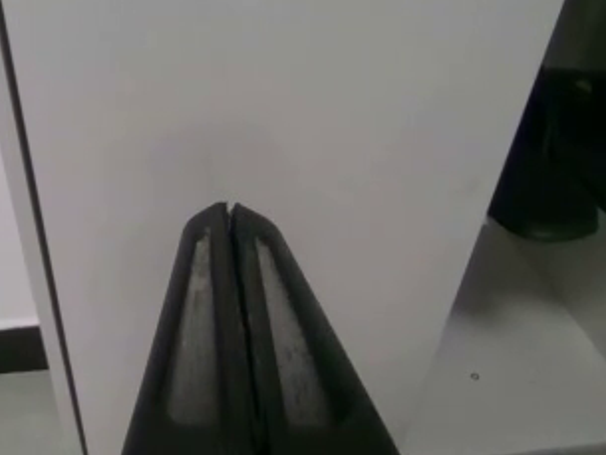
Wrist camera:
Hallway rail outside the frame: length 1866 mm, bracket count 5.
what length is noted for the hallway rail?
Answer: 1866 mm
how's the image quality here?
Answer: Dim and a bit blurry
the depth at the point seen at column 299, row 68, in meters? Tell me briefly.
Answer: It's 0.253 m away.
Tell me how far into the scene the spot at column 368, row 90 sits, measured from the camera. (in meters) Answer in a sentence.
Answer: The camera is 0.270 m from the spot at column 368, row 90.
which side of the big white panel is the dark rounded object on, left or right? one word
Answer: Right
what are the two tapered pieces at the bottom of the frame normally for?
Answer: They close together to grip and pick up objects.
